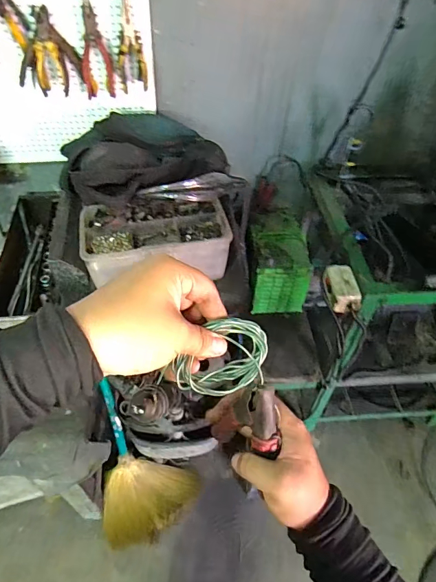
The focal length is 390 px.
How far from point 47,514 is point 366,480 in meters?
1.006

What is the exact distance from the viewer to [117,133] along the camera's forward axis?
36.66 inches

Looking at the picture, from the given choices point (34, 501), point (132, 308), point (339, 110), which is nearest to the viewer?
point (132, 308)

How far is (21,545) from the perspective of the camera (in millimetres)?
1159

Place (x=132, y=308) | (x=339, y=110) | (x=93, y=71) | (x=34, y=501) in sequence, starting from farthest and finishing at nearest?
(x=34, y=501)
(x=339, y=110)
(x=93, y=71)
(x=132, y=308)

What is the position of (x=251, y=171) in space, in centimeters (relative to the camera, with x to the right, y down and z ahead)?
(10.4, -37.3, 122.3)

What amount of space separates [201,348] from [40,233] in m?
1.097

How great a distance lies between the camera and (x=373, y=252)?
106.8cm

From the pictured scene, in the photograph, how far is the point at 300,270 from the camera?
3.733ft

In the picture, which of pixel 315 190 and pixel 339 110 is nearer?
pixel 339 110

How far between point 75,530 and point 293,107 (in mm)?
1407

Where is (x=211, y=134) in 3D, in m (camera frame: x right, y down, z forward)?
(-0.019, -0.453, 1.134)

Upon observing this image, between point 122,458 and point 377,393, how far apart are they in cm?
92.5

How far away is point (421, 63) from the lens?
43.50 inches

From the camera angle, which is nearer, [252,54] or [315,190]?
[252,54]

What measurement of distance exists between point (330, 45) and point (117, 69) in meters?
0.546

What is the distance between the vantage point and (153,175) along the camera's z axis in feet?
2.580

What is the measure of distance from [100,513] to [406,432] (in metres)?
1.105

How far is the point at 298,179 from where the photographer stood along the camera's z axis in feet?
4.215

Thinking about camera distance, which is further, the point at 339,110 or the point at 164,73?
the point at 339,110

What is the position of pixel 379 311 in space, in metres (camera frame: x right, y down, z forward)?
(0.483, 0.061, 1.169)

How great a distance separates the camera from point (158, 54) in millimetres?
966

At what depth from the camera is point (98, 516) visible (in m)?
1.214
